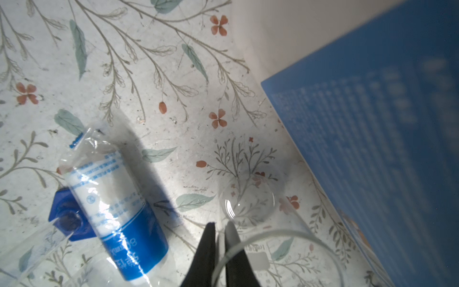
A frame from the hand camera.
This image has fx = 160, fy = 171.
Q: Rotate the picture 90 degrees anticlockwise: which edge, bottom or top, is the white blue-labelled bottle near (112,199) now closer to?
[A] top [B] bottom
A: [B] bottom
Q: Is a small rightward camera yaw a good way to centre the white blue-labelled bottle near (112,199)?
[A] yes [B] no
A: [B] no
